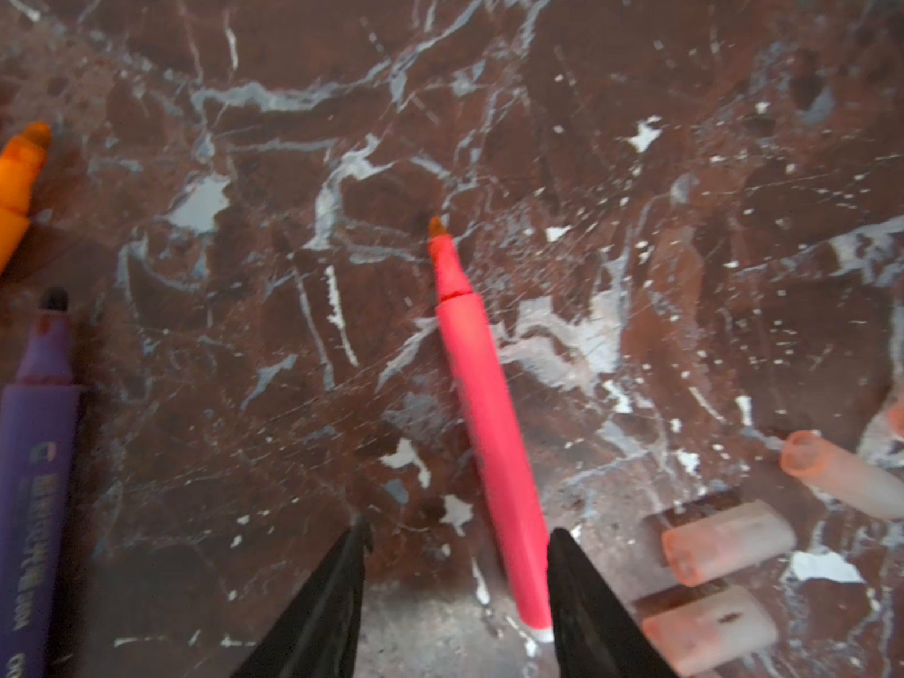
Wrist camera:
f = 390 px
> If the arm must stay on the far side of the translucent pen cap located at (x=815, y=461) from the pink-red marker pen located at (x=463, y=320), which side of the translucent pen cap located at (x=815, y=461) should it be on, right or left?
right
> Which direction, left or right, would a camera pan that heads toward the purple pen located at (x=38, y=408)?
left
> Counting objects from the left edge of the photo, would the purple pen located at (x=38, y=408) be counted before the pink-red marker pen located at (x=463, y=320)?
yes
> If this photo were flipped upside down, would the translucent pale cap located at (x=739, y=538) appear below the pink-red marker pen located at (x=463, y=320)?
no
